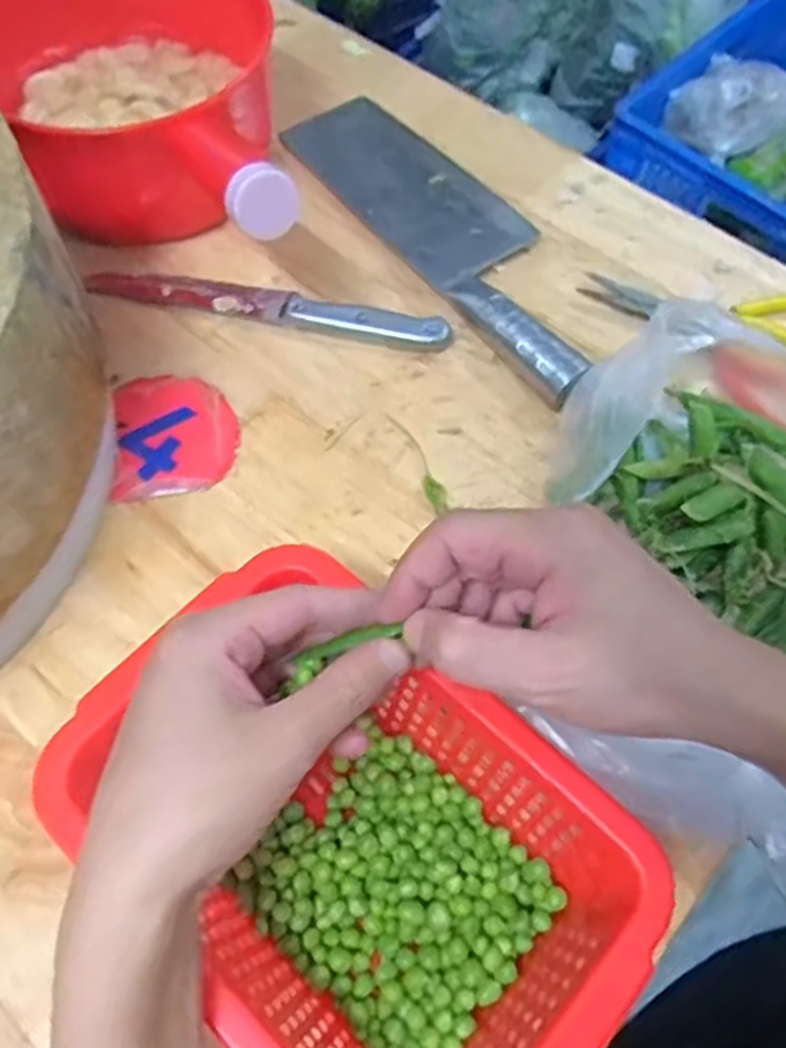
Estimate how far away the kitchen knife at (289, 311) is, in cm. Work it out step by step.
Opposite edges: (91, 275), (452, 337)
Physical size parallel to the image plane ≈ 23.9 cm
Size in the image = sqrt((452 - 91)^2 + (337 - 275)^2) = 366 px
Focal length ≈ 820 px
Depth = focal length * physical size / size in the image = 820 * 23.9 / 366 = 53.5 cm
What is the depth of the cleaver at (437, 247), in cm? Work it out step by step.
Opposite edges: (319, 113), (587, 370)
Physical size parallel to the image plane ≈ 25.7 cm
Size in the image = sqrt((587 - 319)^2 + (370 - 113)^2) = 371 px
Depth = focal length * physical size / size in the image = 820 * 25.7 / 371 = 56.8 cm
